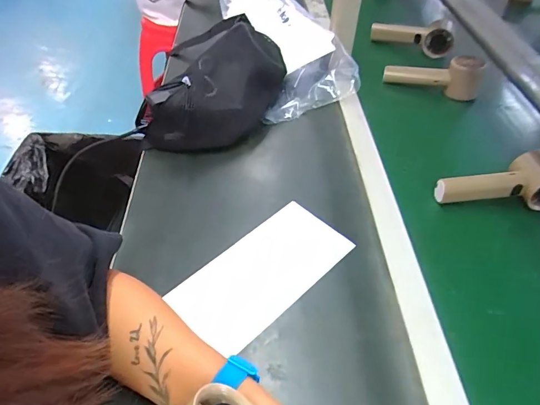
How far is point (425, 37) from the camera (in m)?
0.79
